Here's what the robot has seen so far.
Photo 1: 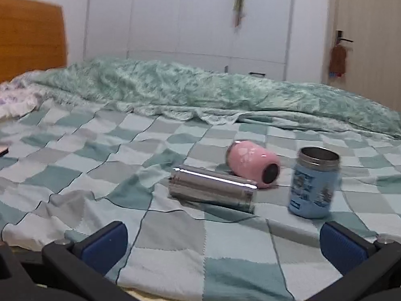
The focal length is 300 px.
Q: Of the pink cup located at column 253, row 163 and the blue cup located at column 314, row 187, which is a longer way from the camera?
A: The pink cup.
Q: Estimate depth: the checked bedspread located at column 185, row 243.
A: 0.391 metres.
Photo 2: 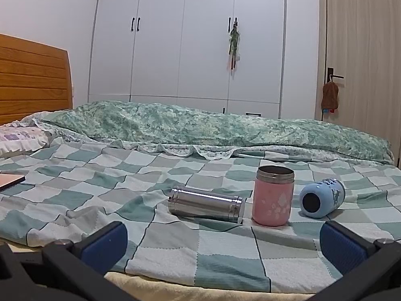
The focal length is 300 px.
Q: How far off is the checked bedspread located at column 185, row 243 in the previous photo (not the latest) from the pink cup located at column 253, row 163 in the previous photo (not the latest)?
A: 0.261 metres.
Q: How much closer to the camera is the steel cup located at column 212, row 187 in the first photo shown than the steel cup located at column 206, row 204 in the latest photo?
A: 0.084 metres.
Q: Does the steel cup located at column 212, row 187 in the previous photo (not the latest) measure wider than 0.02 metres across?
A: Yes.
